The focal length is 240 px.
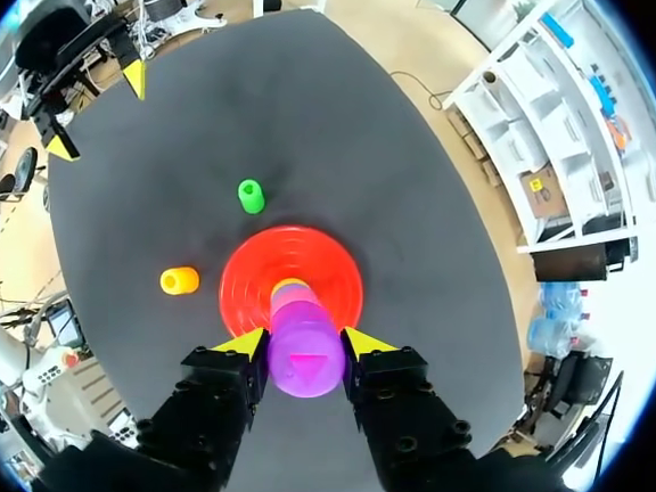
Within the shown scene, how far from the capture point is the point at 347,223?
308 millimetres

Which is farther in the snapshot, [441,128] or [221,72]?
[441,128]

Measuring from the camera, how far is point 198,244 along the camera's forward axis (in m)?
0.27

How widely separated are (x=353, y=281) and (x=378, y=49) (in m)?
1.78

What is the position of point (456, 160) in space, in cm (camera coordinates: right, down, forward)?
(79.0, -52.0, 125.8)

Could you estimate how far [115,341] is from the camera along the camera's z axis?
0.23 m

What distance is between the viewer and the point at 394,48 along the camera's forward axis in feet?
4.25

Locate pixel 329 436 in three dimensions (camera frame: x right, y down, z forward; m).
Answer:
(0.008, 0.280, 0.272)

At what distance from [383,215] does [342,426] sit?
30.9 centimetres

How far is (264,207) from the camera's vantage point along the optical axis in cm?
29.0

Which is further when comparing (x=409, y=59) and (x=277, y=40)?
(x=409, y=59)

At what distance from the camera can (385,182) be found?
324 mm

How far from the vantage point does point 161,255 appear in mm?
258

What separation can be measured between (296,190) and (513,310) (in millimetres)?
450

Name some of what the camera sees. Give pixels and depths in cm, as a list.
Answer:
- purple cylinder (305,365): 7.5 cm
- green cylinder (253,196): 23.8 cm
- orange cylinder (177,279): 21.2 cm

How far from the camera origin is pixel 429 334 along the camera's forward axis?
315mm

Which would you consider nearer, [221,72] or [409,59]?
[221,72]

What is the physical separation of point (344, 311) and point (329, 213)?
123 mm
